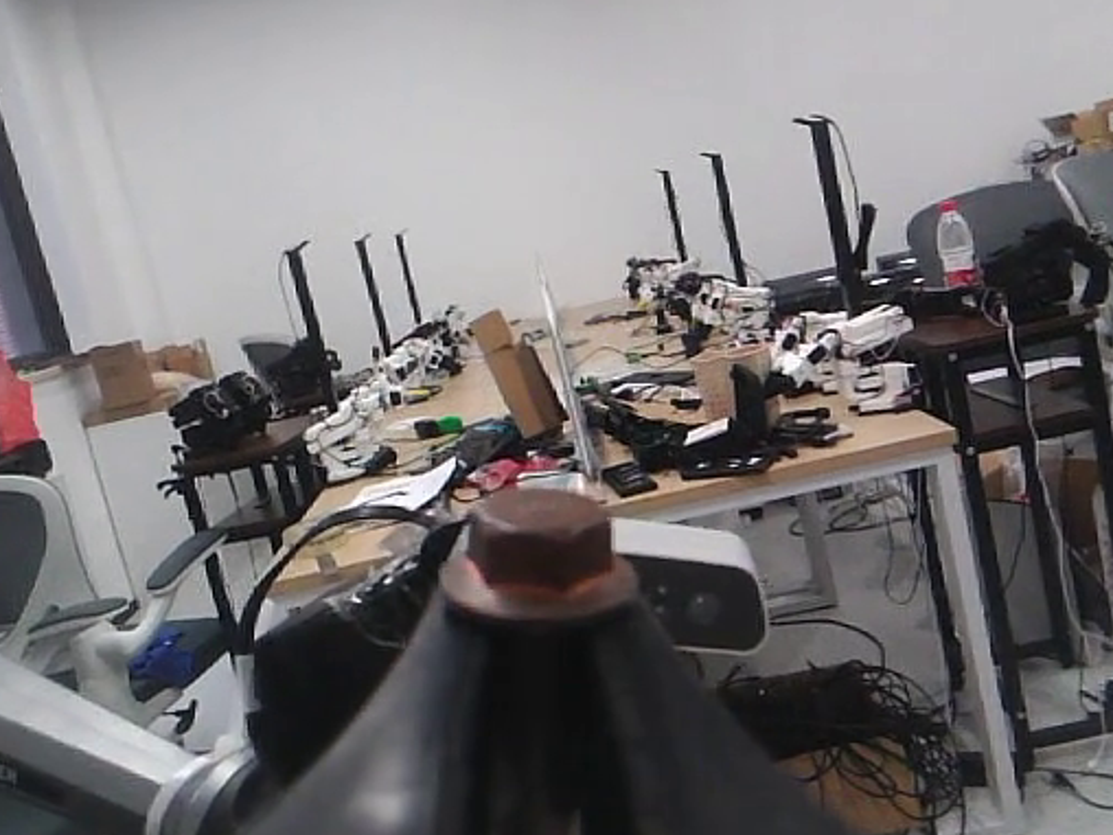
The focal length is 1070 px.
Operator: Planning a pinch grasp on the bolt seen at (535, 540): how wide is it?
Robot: Side to side, the width of the bolt seen at (535, 540) is about 1.4 centimeters.
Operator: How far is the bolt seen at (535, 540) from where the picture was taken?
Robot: From the viewpoint of this photo, the bolt seen at (535, 540) is 10.5 centimeters away.
